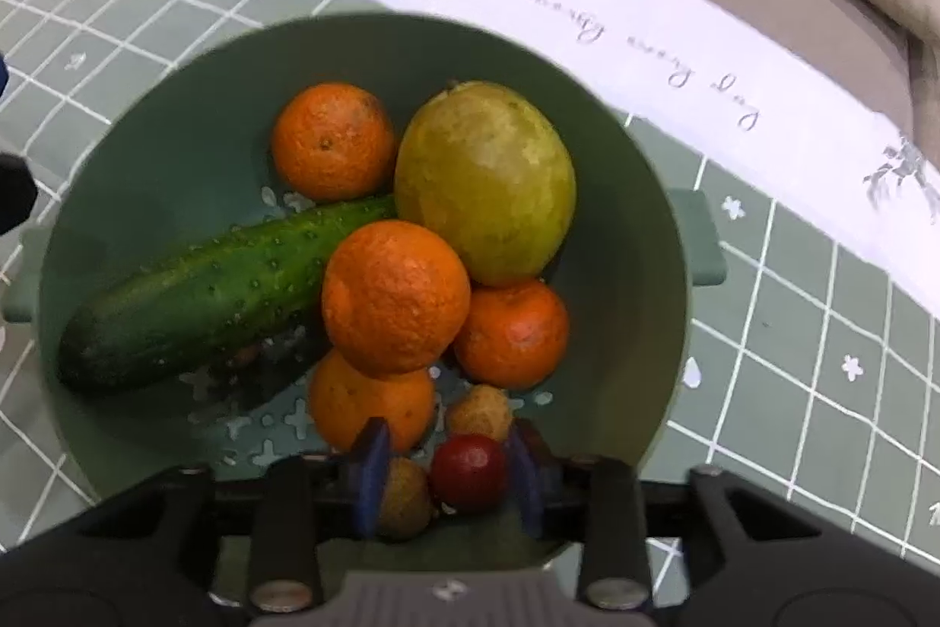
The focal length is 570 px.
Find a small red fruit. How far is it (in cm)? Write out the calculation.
Position in the image: (468, 475)
Edges: (468, 434), (468, 513)
Apparent size = 513 - 434 = 79 px
Physical size ≈ 2.5 cm
Depth = focal length × physical size / apparent size = 570 × 2.5 / 79 = 18.0 cm
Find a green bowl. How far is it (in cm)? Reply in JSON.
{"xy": [182, 170], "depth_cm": 19.4}
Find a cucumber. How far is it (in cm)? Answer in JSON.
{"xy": [202, 303], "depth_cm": 15.2}
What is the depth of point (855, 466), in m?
0.222
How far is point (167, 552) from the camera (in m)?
0.062
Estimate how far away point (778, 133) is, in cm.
30.1
